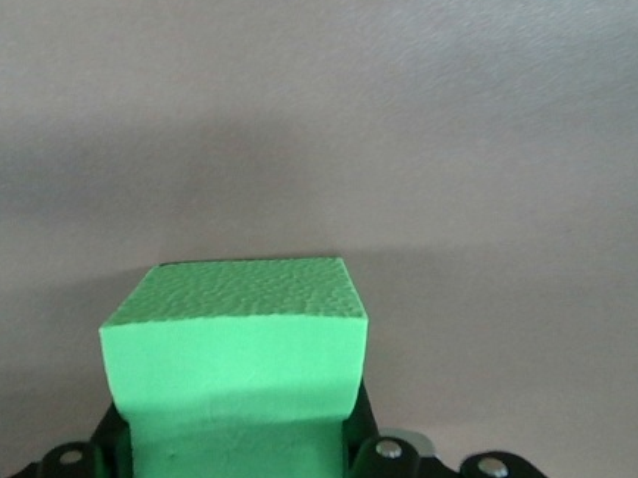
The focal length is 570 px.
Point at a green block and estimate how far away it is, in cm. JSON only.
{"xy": [234, 358], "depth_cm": 12.4}
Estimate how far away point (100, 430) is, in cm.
12.7
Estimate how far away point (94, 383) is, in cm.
19.1
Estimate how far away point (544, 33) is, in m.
0.17
